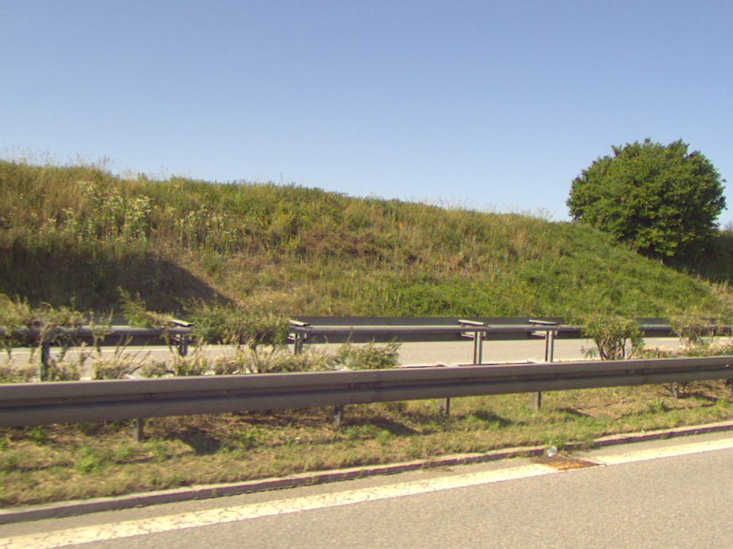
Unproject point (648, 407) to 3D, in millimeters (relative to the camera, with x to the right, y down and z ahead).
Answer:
(3360, 1550, 9302)

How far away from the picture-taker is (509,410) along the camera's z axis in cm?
832

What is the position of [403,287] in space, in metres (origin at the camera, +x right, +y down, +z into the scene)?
(1.37, 0.48, 29.31)

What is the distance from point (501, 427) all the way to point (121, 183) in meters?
22.3

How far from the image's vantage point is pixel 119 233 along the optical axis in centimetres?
2451

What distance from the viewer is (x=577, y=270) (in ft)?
123

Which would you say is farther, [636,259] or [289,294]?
[636,259]

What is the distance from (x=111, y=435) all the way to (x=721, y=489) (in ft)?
16.1

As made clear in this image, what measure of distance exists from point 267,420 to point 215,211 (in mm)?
22197

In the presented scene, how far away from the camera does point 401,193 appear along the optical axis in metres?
35.4

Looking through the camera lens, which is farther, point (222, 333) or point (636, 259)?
point (636, 259)

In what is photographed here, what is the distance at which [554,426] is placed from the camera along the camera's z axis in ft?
25.9

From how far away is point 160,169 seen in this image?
95.8 ft

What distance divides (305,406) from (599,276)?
32.7m

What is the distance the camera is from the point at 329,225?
3104 centimetres

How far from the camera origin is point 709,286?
44.2 m

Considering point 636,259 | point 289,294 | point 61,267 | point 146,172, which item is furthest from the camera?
point 636,259

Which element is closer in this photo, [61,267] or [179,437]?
[179,437]

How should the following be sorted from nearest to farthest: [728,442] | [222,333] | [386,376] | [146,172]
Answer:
1. [386,376]
2. [222,333]
3. [728,442]
4. [146,172]

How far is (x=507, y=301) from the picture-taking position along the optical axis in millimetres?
31901

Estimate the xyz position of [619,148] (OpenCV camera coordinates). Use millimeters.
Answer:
(14734, -7133, 45813)

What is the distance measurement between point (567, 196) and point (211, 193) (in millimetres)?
26162

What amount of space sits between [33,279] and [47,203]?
11.6ft
